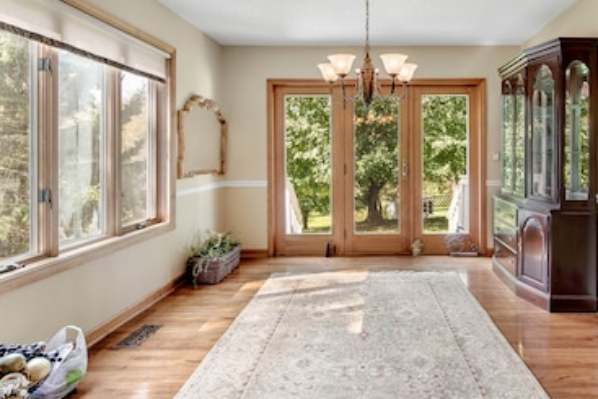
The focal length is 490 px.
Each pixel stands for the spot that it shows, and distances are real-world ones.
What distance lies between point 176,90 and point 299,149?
72.2 inches

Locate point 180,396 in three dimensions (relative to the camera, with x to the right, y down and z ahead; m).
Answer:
(-0.58, 0.98, 2.73)

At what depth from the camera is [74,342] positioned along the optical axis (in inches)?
117

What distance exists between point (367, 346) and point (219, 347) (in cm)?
94

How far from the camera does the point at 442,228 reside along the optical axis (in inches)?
234

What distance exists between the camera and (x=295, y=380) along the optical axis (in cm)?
283

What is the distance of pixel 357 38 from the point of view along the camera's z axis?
5347mm

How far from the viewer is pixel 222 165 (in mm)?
6045

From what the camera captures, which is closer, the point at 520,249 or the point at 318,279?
the point at 520,249

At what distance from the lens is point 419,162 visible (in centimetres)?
584

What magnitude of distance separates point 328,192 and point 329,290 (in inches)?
68.9

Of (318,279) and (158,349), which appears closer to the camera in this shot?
(158,349)

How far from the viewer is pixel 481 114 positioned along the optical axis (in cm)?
560

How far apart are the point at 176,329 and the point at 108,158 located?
1.34 metres

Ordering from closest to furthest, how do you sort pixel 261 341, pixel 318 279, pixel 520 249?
pixel 261 341
pixel 520 249
pixel 318 279

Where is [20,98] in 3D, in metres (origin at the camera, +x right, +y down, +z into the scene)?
(-1.54, -0.58, 2.96)

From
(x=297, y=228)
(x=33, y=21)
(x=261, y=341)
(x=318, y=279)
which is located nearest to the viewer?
(x=33, y=21)

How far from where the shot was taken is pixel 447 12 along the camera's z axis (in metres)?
4.21

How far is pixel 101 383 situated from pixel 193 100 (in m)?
2.80

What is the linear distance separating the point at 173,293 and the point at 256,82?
8.71 feet

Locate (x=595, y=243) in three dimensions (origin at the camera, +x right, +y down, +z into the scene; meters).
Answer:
(2.31, 0.35, 3.61)

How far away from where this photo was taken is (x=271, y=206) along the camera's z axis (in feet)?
20.0

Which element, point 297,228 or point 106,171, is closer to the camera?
point 106,171
